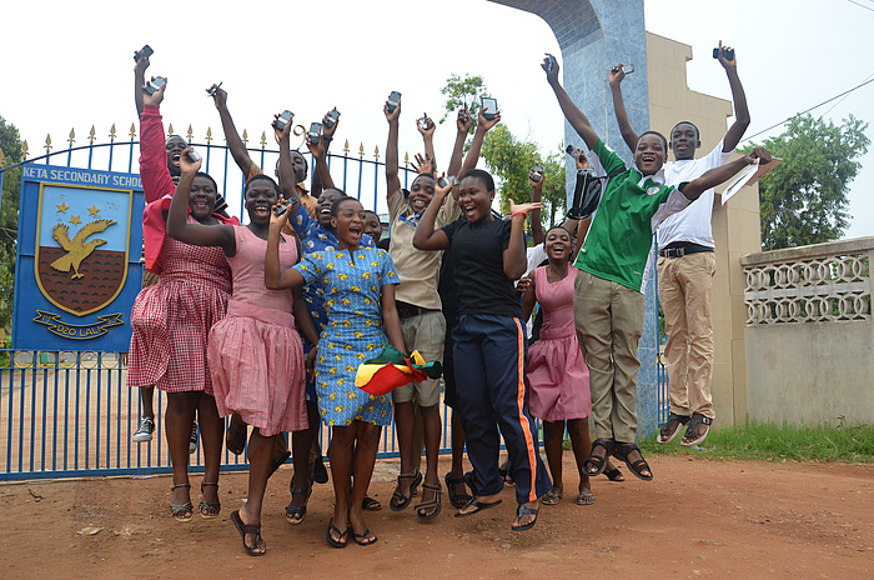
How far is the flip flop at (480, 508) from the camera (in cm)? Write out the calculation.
Edge pixels: (455, 516), (501, 499)
Actual size: about 26.6 cm
Size in pixels = sqrt((501 - 455)^2 + (516 - 499)^2) = 49 px
Focal length: about 700 px
Depth = focal length * actual size / size in pixels = 700 * 26.6 / 49 = 380.0 cm
